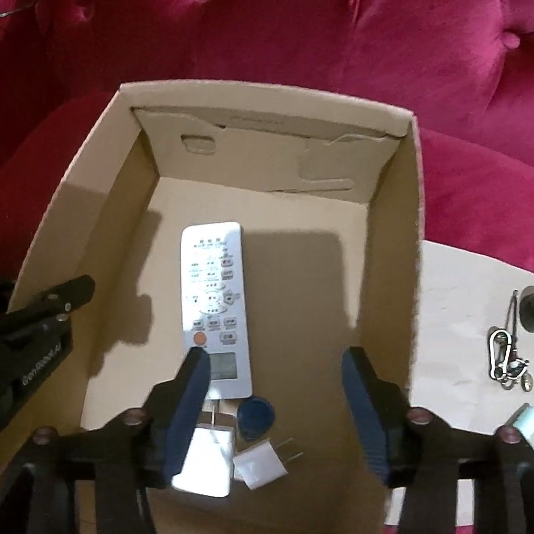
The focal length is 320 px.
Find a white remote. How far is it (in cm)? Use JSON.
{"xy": [212, 296], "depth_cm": 22.9}
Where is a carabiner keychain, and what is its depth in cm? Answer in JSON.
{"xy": [504, 357], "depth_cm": 22.1}
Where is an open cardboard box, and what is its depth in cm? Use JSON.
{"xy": [394, 223], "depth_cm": 19.6}
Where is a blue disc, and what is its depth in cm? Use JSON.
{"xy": [257, 415], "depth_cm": 21.4}
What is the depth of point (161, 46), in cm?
32.2
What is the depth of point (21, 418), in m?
0.14
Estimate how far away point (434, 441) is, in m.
0.07
